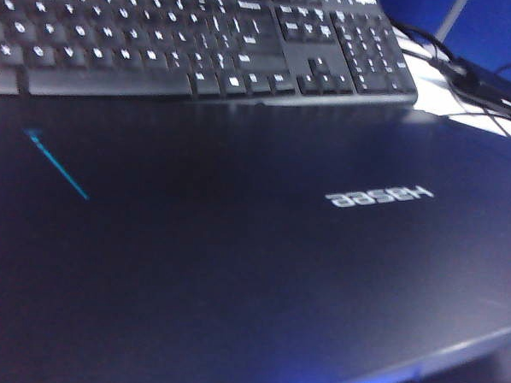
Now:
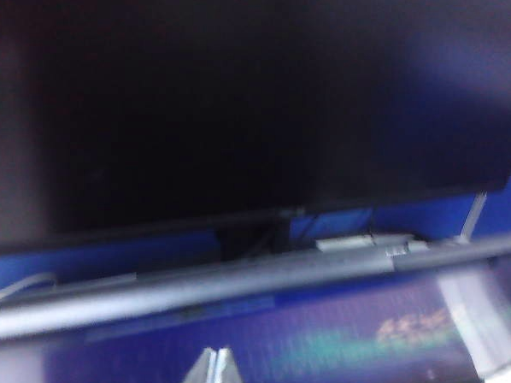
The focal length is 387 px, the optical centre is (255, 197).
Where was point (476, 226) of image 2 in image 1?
[450, 33]
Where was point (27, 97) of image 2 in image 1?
out of view
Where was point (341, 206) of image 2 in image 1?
out of view
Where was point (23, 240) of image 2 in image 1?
out of view
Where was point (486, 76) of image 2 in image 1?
out of view
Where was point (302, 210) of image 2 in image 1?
out of view
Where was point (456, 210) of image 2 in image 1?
[435, 8]
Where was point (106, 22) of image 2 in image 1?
out of view
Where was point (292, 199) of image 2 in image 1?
out of view
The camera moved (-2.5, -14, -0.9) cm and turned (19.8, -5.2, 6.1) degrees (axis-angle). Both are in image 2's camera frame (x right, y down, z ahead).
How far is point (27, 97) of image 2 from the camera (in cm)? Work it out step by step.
Same point in image 1: out of view, so can't triangulate
Estimated depth ≈ 23.5 cm
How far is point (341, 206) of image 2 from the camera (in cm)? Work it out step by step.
Same point in image 1: out of view, so can't triangulate
Estimated depth ≈ 38.6 cm
